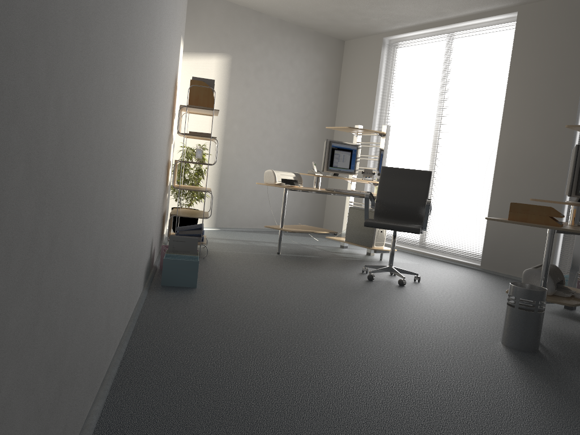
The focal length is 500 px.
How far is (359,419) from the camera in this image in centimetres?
187

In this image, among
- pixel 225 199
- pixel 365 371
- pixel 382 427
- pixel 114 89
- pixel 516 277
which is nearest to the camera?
pixel 114 89

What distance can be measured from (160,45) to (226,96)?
151 inches

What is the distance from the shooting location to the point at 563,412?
214cm

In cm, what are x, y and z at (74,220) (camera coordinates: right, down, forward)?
(-51, 1, 120)

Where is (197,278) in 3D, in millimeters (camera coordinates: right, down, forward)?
(-655, 431, 3554)

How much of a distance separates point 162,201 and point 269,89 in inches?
130

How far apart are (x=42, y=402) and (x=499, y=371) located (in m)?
2.20

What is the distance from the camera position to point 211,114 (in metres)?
5.05

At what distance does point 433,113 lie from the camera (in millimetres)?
6493

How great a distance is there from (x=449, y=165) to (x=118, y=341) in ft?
16.5

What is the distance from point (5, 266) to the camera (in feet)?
2.55

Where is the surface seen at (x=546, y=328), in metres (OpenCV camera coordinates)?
(1.79, 0.78, 3.51)

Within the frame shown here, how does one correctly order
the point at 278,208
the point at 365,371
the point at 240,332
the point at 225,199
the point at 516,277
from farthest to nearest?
the point at 278,208 → the point at 225,199 → the point at 516,277 → the point at 240,332 → the point at 365,371

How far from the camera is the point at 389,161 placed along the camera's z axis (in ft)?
23.2

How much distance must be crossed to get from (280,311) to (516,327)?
4.62 feet

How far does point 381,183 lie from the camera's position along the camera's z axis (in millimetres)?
4900

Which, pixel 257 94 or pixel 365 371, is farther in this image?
pixel 257 94

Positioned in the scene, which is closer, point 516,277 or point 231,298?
point 231,298

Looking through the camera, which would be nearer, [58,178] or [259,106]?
[58,178]

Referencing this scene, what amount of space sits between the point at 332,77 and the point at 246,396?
255 inches

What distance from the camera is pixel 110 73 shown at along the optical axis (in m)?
1.47

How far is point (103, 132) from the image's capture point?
1.46 m
